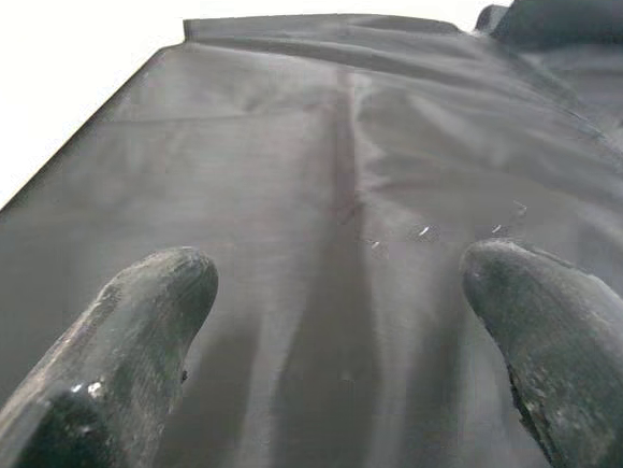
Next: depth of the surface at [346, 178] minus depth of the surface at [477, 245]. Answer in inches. About 5.4 inches.
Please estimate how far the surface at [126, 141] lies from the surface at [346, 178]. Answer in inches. About 5.4 inches.
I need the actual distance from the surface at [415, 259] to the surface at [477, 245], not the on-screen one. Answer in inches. About 3.3 inches.
